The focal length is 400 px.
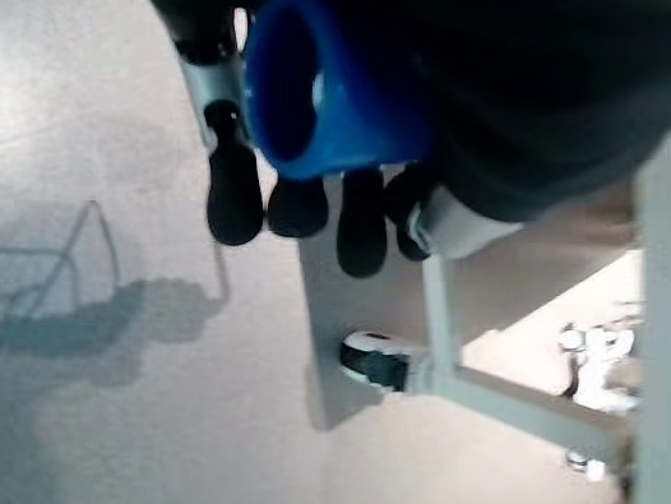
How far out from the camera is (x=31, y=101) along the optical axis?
428 mm

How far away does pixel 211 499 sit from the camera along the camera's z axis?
0.51m

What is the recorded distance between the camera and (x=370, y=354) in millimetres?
550

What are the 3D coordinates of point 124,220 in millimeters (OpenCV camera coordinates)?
(-240, -35, 468)

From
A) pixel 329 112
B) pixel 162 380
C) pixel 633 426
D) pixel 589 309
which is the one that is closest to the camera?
pixel 329 112

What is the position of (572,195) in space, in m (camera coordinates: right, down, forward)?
(0.045, -0.010, 0.075)

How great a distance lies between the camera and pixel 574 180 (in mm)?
70

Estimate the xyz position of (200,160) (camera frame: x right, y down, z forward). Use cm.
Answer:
(-17.0, -11.5, 52.2)

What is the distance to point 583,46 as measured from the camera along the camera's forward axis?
0.168 feet

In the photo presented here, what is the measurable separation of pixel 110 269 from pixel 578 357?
3.931 feet

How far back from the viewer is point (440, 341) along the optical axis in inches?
20.57

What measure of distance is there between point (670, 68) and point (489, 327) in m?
0.91

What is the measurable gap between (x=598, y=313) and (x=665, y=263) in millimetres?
1195

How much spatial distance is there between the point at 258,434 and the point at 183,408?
4.57 inches

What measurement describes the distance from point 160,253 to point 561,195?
48.3 cm

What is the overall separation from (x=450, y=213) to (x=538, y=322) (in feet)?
3.48

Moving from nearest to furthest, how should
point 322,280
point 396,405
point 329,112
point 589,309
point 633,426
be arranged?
1. point 329,112
2. point 633,426
3. point 322,280
4. point 396,405
5. point 589,309

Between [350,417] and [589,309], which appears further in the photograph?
[589,309]

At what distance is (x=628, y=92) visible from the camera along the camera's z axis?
5.4 centimetres

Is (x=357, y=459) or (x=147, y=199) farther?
(x=357, y=459)

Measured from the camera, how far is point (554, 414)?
40.5cm

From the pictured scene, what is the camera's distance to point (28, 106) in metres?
0.43

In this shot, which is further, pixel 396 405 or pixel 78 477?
pixel 396 405
